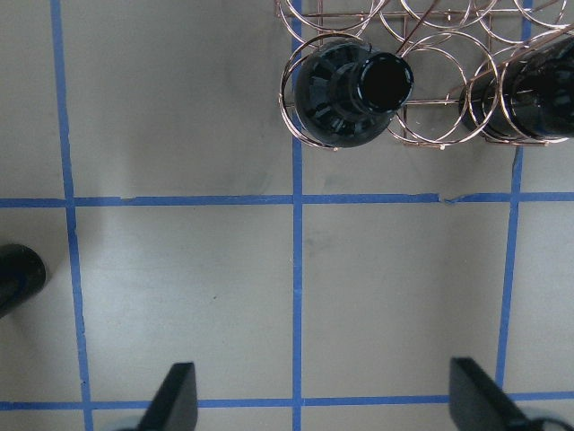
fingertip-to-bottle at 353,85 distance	0.12 metres
